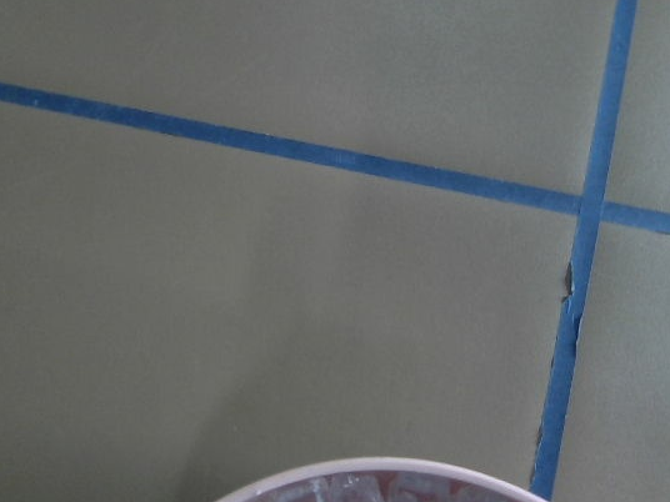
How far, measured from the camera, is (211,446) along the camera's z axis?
27.6 cm

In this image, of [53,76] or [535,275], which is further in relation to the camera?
[53,76]

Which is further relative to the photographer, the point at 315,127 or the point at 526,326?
the point at 315,127

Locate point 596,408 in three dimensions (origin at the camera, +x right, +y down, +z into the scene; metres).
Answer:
(0.121, 0.073, 0.266)

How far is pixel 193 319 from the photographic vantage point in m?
0.285

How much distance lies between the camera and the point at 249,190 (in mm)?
293

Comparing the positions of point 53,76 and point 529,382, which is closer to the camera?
point 529,382

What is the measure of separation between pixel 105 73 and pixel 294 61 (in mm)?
101

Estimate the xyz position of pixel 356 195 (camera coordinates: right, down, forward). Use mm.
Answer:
(11, -28, 288)

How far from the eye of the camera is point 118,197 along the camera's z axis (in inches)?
11.69

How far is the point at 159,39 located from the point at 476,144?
17.6cm

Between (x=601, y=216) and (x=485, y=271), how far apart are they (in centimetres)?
6.2

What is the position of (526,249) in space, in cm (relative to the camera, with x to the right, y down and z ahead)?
(9.3, -0.1, 27.9)

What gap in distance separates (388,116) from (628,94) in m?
0.119

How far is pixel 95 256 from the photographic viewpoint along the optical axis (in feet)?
0.962

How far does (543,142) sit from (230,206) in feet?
0.521

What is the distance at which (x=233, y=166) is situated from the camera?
0.295m

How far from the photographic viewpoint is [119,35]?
12.21 inches

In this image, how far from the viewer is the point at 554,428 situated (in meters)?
0.266

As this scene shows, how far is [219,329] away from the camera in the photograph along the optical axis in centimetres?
28.4

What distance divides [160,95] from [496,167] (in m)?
0.177
